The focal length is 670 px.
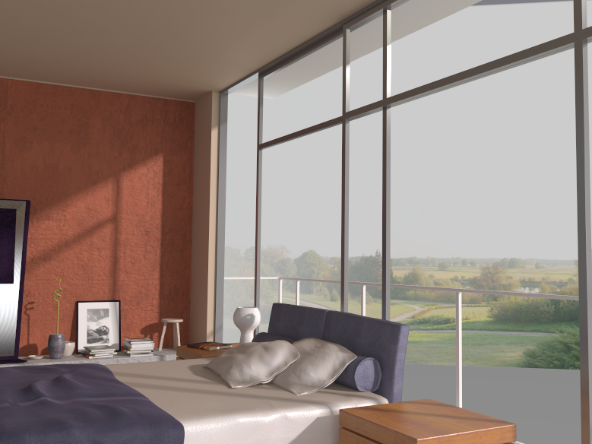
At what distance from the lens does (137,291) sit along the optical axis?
7.67 metres

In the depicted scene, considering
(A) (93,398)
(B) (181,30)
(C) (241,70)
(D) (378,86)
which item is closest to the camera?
(A) (93,398)

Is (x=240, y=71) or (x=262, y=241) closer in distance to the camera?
(x=240, y=71)

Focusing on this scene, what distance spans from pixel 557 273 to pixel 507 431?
21.1 metres

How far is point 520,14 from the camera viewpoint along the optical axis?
2330cm

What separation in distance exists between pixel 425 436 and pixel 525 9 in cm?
2338

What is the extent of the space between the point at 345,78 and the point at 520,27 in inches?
804

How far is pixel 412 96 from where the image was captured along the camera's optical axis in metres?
4.41

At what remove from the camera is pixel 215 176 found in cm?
753

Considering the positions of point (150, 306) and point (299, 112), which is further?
point (299, 112)

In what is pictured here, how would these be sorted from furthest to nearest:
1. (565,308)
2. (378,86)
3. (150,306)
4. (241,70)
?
(378,86)
(565,308)
(150,306)
(241,70)

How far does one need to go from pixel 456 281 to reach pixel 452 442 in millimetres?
21058

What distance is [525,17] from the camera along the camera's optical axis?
23262 mm

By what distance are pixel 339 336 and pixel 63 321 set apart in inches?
162

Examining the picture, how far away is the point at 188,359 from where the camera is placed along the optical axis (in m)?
4.89

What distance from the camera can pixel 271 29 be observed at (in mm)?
5467

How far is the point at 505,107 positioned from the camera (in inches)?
915

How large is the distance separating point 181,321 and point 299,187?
17.4 metres

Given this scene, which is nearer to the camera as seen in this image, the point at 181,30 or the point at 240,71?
the point at 181,30

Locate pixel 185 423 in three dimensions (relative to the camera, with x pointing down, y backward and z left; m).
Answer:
(0.91, -3.09, 0.50)

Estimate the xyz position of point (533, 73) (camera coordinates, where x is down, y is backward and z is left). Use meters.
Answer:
(-5.20, -23.11, -8.29)

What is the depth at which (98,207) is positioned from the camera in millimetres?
7516

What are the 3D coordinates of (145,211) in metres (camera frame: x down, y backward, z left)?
(-0.12, -7.75, 1.71)
